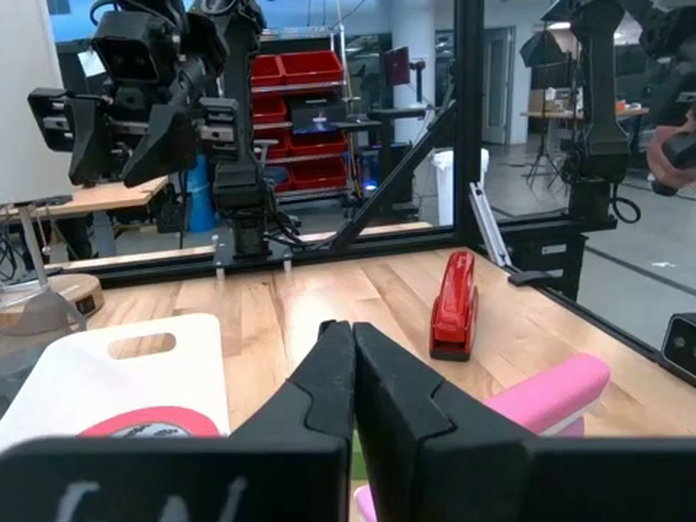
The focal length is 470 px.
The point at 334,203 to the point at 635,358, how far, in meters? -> Roughly 3.957 meters.
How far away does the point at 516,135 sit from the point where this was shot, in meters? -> The camera is 4.658 meters from the point at 516,135.
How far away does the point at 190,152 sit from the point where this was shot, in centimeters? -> Approximately 39.6 centimeters.
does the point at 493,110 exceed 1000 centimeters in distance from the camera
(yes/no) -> no
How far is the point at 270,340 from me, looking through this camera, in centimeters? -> Roughly 52.8 centimeters.
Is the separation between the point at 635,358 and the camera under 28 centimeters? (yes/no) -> no
